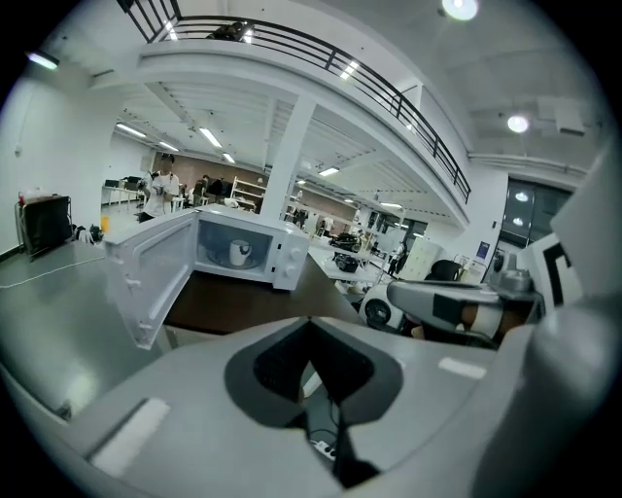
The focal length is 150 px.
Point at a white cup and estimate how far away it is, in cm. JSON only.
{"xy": [237, 256], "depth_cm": 53.1}
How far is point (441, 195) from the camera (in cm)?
220.3
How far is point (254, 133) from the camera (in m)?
2.723
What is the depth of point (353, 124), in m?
1.389
